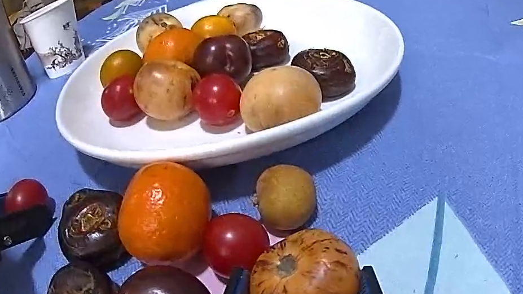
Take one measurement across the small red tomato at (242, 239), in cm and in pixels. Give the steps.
True size ≈ 2.7 cm
Edge pixels: (203, 251), (267, 232)
Size in pixels = √((267 - 203)² + (251 - 232)²) = 67 px
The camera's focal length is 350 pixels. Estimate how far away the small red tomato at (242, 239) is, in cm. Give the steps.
Distance = focal length × true size / size in pixels = 350 × 2.7 / 67 = 14.1 cm
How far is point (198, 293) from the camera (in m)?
0.11
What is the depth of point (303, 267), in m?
0.11
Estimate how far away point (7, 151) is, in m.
0.23
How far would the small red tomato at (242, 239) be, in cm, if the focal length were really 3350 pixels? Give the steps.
Distance = focal length × true size / size in pixels = 3350 × 2.7 / 67 = 135.0 cm
